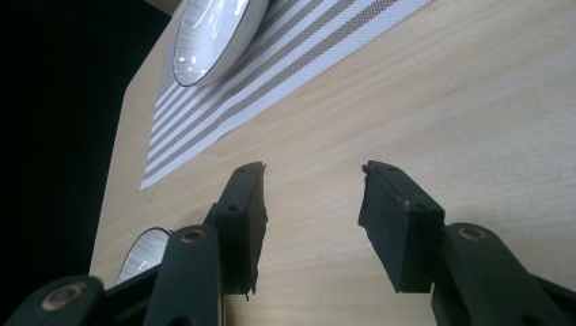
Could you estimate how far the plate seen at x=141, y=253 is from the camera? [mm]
285
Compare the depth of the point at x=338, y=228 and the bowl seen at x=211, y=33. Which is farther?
bowl seen at x=211, y=33
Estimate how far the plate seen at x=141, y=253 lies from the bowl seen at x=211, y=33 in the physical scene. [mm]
248
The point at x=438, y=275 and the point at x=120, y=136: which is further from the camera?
point at x=120, y=136
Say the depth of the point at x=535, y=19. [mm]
117
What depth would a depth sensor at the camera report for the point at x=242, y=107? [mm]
268
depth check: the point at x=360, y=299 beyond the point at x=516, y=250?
Yes.
